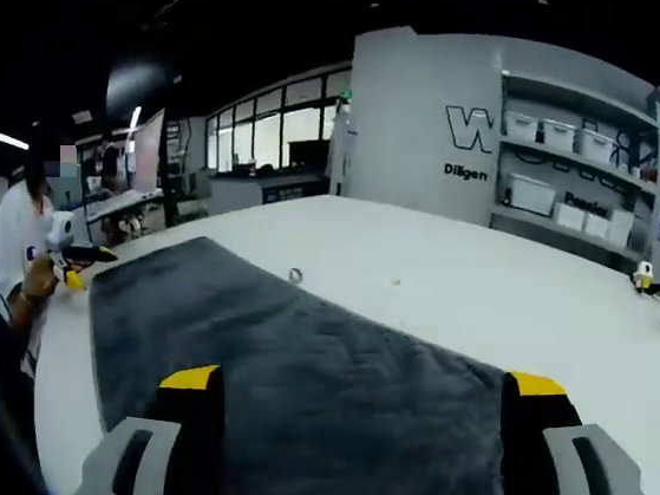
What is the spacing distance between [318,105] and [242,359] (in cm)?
424.4

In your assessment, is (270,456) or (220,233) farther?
(220,233)

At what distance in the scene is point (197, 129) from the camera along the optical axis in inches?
223.77

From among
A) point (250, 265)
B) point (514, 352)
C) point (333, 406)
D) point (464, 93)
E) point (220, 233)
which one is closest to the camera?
point (333, 406)

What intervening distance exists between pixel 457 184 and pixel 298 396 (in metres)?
2.58

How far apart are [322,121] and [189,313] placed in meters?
4.03

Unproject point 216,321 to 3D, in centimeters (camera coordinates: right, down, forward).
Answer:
(-14.8, 9.3, 28.9)

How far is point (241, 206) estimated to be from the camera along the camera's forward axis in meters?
2.60

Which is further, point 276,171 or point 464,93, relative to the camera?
point 276,171

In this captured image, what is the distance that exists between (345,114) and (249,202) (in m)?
1.42

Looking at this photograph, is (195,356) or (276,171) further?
(276,171)

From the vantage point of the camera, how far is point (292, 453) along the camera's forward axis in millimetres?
139

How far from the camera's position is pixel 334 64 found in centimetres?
309.0

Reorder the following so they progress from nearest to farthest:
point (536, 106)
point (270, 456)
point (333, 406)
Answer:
point (270, 456) < point (333, 406) < point (536, 106)

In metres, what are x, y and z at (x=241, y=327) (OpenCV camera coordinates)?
(-0.111, 0.097, 0.283)

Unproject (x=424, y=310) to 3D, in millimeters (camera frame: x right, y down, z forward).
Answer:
(132, 88, 325)

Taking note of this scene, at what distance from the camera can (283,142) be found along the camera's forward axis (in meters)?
4.38

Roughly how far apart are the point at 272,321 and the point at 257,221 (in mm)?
512

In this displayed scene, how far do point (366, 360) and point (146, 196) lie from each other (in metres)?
0.72

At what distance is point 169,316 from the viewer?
0.958 feet

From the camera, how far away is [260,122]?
4692 mm

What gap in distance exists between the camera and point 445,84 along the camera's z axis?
6.571 feet

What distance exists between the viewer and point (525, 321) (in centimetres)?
27.5
